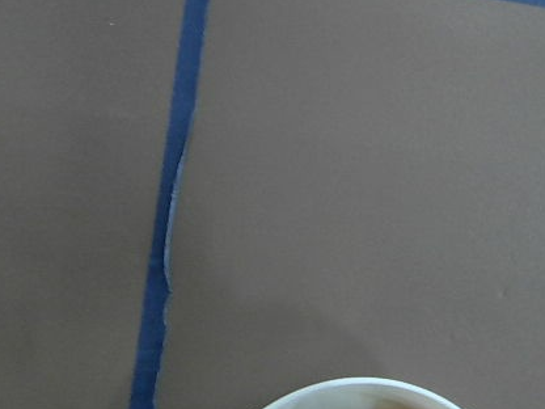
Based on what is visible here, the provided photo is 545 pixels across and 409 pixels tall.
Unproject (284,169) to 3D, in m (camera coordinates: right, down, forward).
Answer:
(0.005, -0.014, 0.249)

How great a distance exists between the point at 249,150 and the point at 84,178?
0.215 ft

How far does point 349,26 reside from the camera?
0.260 m

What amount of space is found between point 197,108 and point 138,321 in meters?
0.087

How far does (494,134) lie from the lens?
265 mm

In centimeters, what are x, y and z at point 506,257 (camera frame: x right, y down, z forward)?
(10.0, 2.3, 26.0)

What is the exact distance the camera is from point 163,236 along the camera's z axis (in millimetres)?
239

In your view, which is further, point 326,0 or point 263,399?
point 326,0

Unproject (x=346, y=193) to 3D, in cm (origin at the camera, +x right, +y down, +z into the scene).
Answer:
(3.1, -0.5, 25.2)

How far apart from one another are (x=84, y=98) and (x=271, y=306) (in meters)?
0.110

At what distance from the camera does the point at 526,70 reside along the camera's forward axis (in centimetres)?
27.1

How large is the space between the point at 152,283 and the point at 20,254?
5.0 cm

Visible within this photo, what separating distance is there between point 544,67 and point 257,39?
13.1cm

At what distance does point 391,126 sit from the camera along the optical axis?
258 millimetres

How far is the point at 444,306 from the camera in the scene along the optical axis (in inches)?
9.96

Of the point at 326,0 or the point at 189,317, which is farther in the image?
the point at 326,0

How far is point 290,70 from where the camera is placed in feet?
0.832

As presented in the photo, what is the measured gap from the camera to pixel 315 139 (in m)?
0.252

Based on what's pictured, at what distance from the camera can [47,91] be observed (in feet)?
0.778

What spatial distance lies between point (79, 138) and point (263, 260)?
87 mm
